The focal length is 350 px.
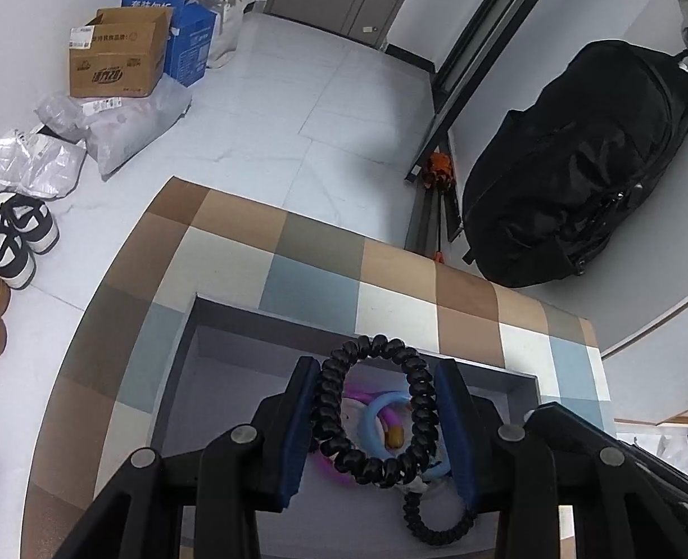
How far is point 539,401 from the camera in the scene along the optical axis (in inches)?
6.22

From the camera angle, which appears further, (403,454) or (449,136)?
(449,136)

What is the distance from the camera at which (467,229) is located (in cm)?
56.3

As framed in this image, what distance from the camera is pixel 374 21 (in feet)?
5.84

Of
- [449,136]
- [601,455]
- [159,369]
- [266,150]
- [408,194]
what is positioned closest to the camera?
[601,455]

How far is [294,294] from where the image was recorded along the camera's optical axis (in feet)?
0.72

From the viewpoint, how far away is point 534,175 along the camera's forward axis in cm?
40.7

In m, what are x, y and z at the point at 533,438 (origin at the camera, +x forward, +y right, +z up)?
(0.069, 0.045, -0.039)

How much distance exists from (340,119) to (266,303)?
1.16 m

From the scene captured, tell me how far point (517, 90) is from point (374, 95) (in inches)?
30.24

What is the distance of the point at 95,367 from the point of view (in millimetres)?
146

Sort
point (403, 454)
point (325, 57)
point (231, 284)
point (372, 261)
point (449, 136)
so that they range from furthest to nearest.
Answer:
point (325, 57), point (449, 136), point (372, 261), point (231, 284), point (403, 454)

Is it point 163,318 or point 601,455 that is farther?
point 163,318

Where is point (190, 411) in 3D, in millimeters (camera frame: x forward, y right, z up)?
(155, -79, -66)

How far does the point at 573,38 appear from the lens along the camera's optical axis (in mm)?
577

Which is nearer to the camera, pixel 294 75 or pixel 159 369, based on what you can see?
pixel 159 369

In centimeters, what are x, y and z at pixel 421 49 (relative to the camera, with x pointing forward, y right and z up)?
(188.3, 47.9, 152.8)

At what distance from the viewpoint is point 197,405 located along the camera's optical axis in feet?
0.52

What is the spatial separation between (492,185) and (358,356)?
0.47 meters

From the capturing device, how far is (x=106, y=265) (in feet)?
1.96

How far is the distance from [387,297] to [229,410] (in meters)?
0.13

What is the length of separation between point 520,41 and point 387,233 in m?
0.82

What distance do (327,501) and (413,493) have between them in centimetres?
4.6
